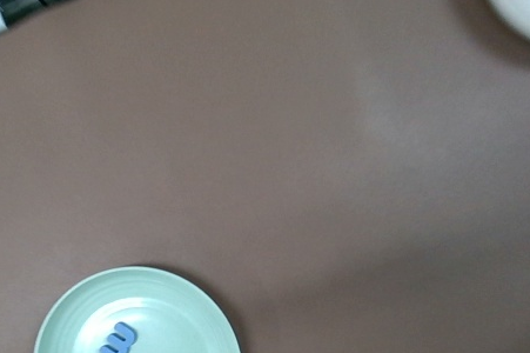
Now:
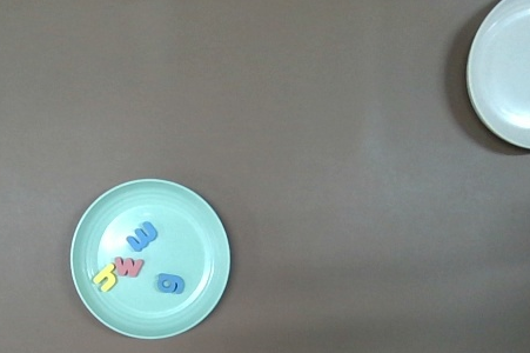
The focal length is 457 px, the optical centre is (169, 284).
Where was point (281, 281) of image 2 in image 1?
[317, 343]
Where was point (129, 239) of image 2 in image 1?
[105, 350]
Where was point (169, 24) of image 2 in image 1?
[69, 71]
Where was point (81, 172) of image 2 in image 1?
[23, 286]
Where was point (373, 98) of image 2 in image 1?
[360, 65]
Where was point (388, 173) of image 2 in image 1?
[415, 155]
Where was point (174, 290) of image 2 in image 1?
out of view
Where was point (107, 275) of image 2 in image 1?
out of view
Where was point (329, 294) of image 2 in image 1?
[389, 340]
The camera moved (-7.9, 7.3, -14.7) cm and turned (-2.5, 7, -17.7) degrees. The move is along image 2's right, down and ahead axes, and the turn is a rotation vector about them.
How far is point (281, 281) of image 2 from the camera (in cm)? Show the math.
Match in image 1: (317, 343)
Lens distortion: small
Without the rotation = (317, 343) rotated by (2.5, -7, 17.7) degrees = (237, 354)
Disparity in y = 354 - 281 = 73 px
Pixels from centre = 354 - 284 = 70 px
Depth = (focal length × move down - pixels from centre × move ahead) / disparity = (457 × 7.3 - 70 × (-14.7)) / 73 = (3336.1 - (-1029)) / 73 = 4365.1 / 73 = 59.8 cm
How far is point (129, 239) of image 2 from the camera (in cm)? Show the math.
Match in image 1: (105, 350)
Lens distortion: small
Without the rotation = (105, 350) rotated by (2.5, -7, 17.7) degrees = (34, 300)
Disparity in x = 34 - 129 = -95 px
Pixels from centre = 34 - 169 = -135 px
Depth = (focal length × move right - pixels from centre × move ahead) / disparity = (457 × (-7.9) - (-135) × (-14.7)) / (-95) = (-3610.3 - 1984.5) / (-95) = -5594.8 / (-95) = 58.9 cm
